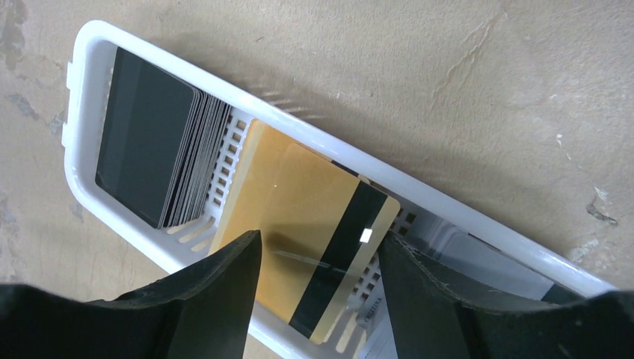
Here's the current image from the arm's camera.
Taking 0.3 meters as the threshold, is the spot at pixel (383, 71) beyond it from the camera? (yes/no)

No

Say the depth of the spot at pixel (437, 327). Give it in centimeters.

That's 7.3 centimeters.

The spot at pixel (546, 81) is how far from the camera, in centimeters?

The depth is 12.7 centimeters.

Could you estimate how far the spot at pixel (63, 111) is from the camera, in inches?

Somewhere near 9.5 inches.

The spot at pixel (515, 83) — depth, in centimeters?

Estimated at 13.1 centimeters.

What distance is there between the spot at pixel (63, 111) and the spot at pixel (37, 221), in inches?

4.7 inches or so.

